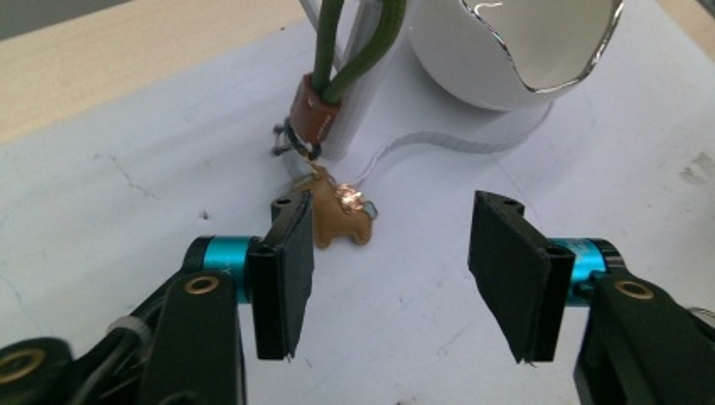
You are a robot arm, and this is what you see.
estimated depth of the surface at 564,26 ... 25.3 centimetres
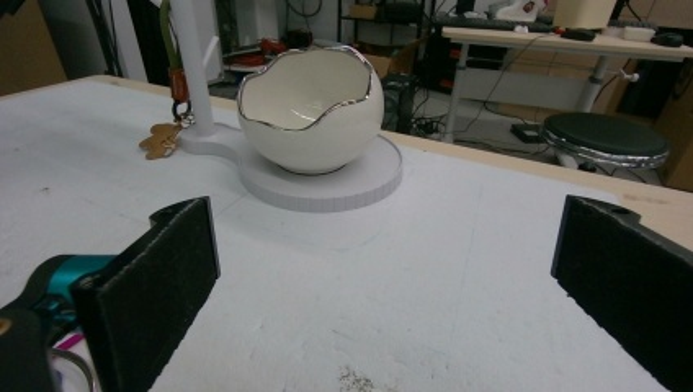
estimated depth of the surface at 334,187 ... 31.7 centimetres
